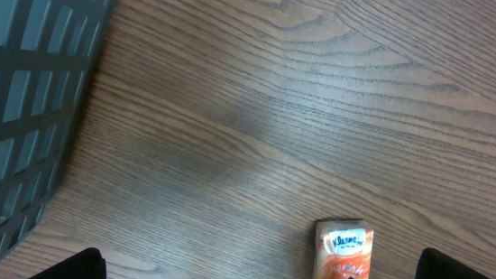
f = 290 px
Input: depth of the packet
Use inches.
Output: 10.8 inches
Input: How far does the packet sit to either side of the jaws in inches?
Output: 3.4 inches to the right
